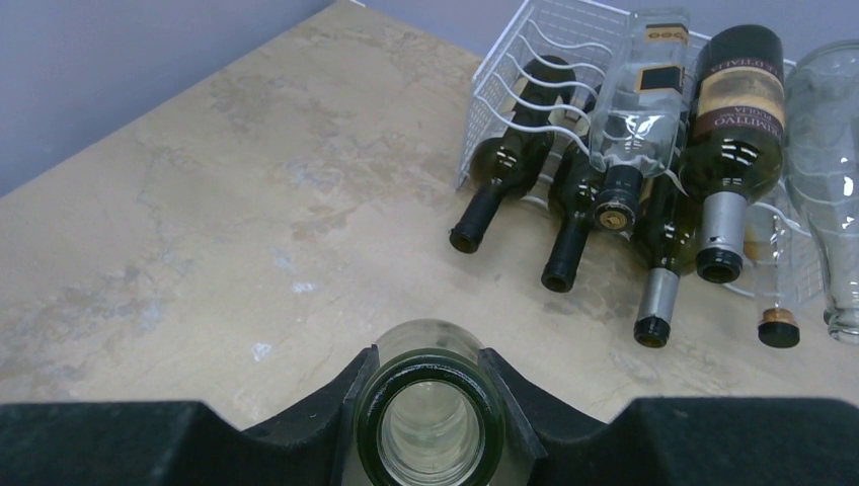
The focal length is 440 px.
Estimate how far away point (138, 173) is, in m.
0.485
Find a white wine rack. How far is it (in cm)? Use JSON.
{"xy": [570, 29], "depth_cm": 49.9}
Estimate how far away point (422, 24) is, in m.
0.696
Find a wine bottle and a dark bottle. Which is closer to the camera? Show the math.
Wine bottle: pixel (642, 100), depth ≈ 34.6 cm
Dark bottle: pixel (573, 191), depth ≈ 43.6 cm
Depths: 34.6 < 43.6
Closer: wine bottle
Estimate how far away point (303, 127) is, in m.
0.549
